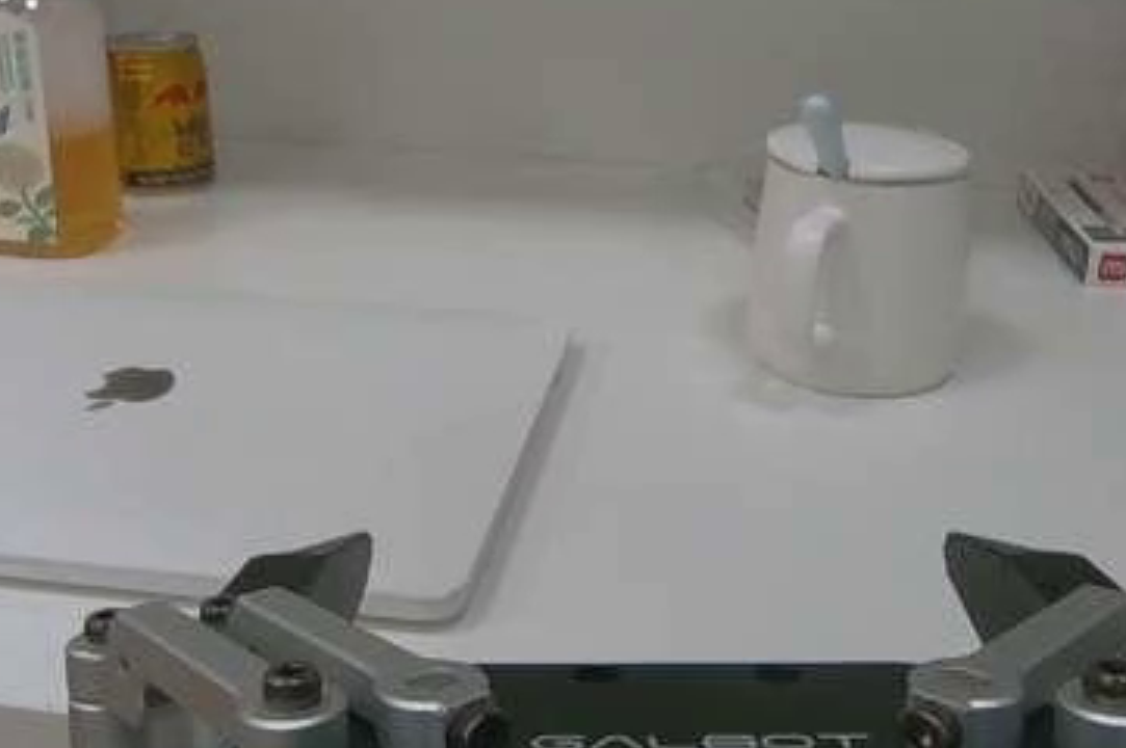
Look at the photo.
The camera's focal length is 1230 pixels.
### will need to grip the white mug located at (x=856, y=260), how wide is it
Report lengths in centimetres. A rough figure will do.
9 cm

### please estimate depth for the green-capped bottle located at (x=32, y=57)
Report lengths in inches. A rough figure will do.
23 in

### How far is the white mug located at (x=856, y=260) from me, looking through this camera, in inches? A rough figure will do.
19 in

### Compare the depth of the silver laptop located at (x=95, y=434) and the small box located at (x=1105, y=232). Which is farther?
the small box

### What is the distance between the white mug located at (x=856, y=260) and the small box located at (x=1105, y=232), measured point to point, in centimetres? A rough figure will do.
23 cm

